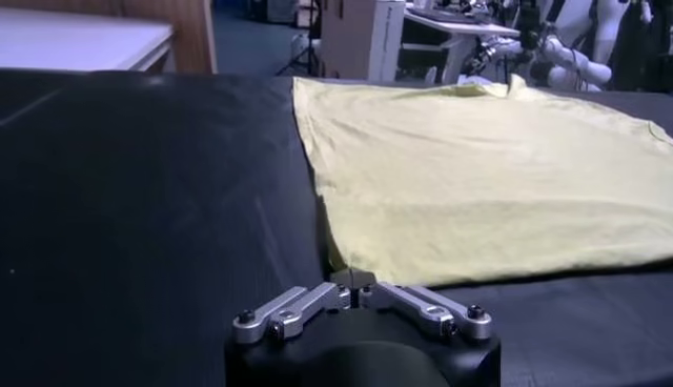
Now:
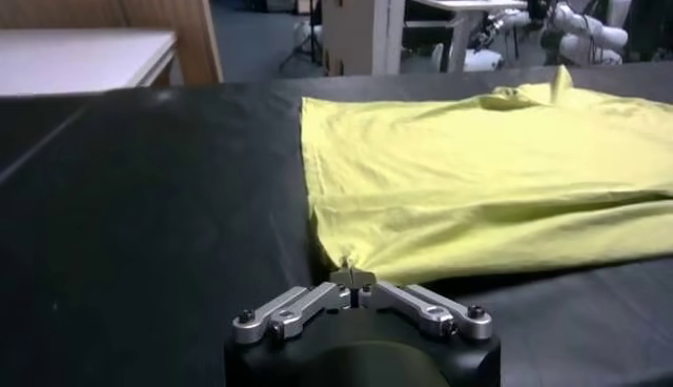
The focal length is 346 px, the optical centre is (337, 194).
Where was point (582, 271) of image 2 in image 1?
[577, 276]
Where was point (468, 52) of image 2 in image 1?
[461, 76]
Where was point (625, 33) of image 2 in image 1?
[609, 69]
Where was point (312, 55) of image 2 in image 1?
[309, 67]
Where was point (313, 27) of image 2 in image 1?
[311, 40]
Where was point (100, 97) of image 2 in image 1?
[87, 76]
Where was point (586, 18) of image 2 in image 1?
[574, 52]
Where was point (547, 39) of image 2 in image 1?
[536, 68]
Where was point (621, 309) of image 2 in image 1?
[617, 314]
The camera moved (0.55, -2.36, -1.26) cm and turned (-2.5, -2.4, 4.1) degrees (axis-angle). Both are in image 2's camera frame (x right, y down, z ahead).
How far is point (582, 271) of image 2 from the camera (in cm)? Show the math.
In image 1: (577, 276)
Lens distortion: small
Corrected for the turn = (577, 276) rotated by (2.5, 2.4, -4.1) degrees = (602, 244)
Shift in y = 244 − 271 = -27 px
Pixels from centre = 244 − 194 = 50 px
Depth = (focal length × move down − pixels from centre × move ahead) / shift = (346 × (-2.36) − 50 × (-1.26)) / (-27) = (-816.56 − (-63)) / (-27) = -753.56 / (-27) = 27.9 cm
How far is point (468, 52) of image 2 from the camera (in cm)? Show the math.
In image 1: (461, 76)
Lens distortion: small
Corrected for the turn = (461, 76) rotated by (2.5, 2.4, -4.1) degrees = (470, 47)
Shift in y = 47 − 52 = -5 px, too small to triangulate
Estimated depth ≈ 281.8 cm
